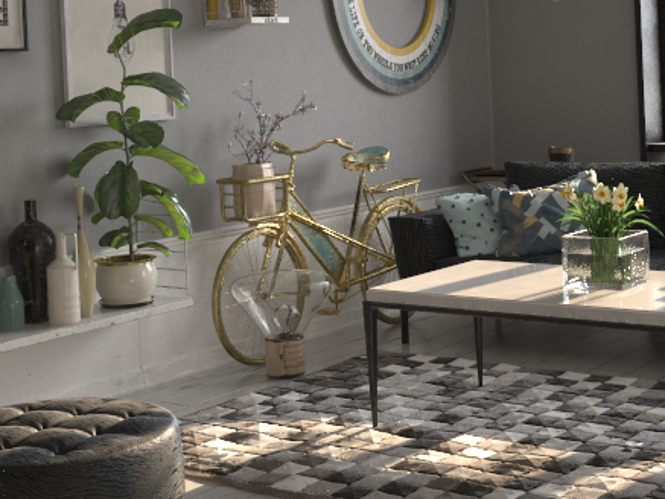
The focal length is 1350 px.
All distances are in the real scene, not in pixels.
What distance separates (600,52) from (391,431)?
328cm

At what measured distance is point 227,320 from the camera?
605 centimetres

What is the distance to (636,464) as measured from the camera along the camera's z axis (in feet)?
13.8

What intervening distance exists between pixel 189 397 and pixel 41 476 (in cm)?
204

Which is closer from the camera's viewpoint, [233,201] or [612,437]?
[612,437]

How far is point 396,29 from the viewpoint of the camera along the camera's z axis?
274 inches

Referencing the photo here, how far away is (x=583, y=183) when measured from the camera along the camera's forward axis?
6.09 metres

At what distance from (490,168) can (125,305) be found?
9.86ft

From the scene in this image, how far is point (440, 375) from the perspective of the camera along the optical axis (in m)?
5.51

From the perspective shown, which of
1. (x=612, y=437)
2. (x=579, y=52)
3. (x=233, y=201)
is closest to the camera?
(x=612, y=437)

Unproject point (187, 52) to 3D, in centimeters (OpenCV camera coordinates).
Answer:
(-62, -85, 576)

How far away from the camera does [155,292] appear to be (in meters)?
5.70

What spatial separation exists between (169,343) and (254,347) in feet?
1.74

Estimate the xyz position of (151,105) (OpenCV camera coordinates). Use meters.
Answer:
(-0.75, -0.60, 5.58)

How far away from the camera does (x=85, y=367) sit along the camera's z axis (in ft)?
17.8

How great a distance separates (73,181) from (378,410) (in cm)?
148

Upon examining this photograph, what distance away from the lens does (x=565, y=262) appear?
14.8 ft

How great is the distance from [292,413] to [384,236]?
2.05m

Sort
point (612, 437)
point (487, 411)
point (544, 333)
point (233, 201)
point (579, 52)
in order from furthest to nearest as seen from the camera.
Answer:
1. point (579, 52)
2. point (544, 333)
3. point (233, 201)
4. point (487, 411)
5. point (612, 437)

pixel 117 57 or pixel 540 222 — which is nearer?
pixel 117 57

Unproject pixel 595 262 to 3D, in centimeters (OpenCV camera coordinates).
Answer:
(87, 4, 445)

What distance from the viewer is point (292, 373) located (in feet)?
18.6

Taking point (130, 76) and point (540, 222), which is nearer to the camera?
point (130, 76)
